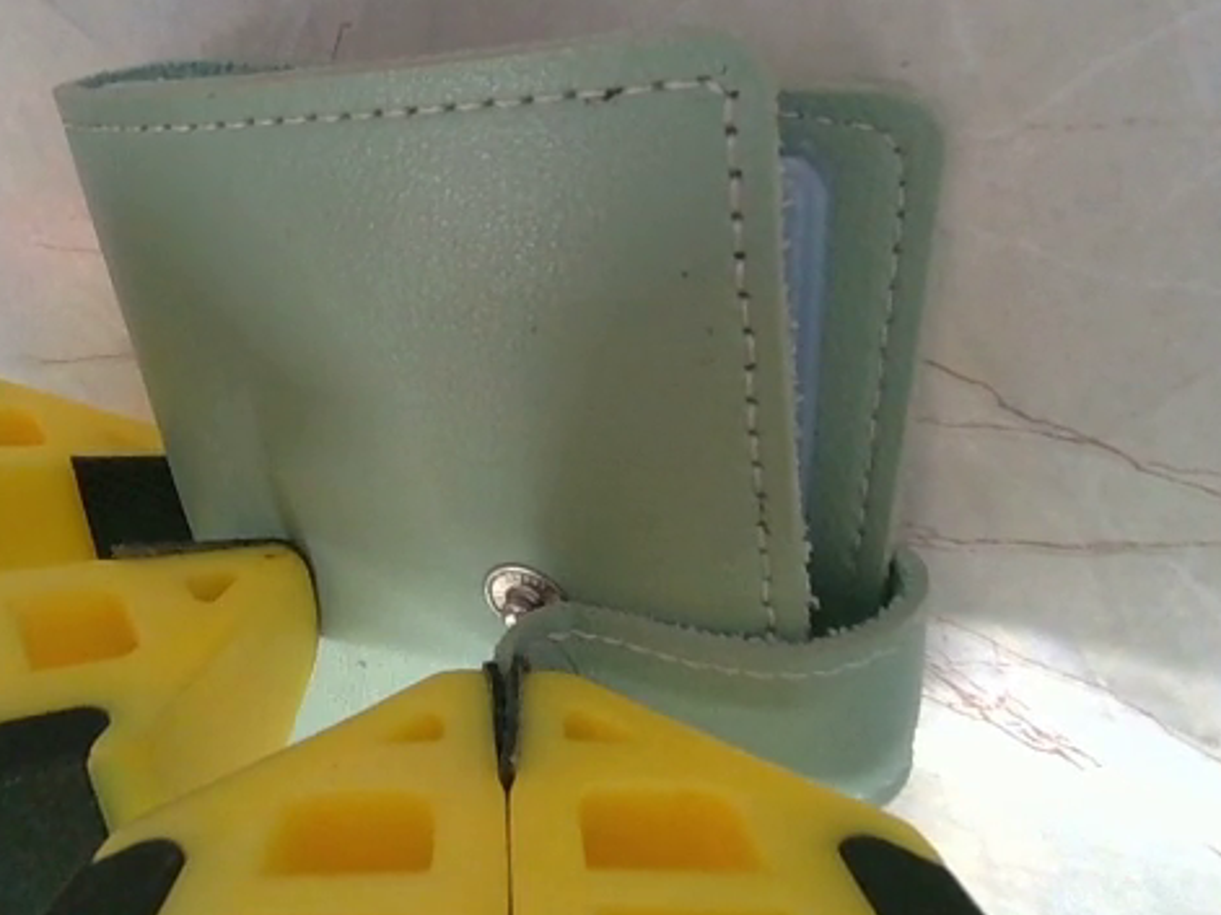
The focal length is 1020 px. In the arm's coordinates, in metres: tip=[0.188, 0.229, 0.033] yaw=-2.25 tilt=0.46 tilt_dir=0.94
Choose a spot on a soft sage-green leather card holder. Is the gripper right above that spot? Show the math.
Soft sage-green leather card holder: at (460, 304)
Where the gripper would land: (611, 560)
Error right in the image ~ -0.008 m
Error up in the image ~ 0.037 m
Image right, in the arm's axes = (cos(yaw), sin(yaw)) = (cos(-2.25), sin(-2.25)) = (-0.628, -0.778)
Image up, in the arm's axes = (-sin(yaw), cos(yaw)) = (0.778, -0.628)
Move = error right * image right + error up * image up = -0.008 * (-0.628, -0.778) + 0.037 * (0.778, -0.628) = (0.034, -0.017) m
Target = tip + move = (0.188, 0.229) + (0.034, -0.017) = (0.222, 0.212) m
Distance to move = sqrt(0.034**2 + (-0.017)**2) = 0.038 m
Lined up (within 0.02 m)? 0.038 >= 0.02, so no
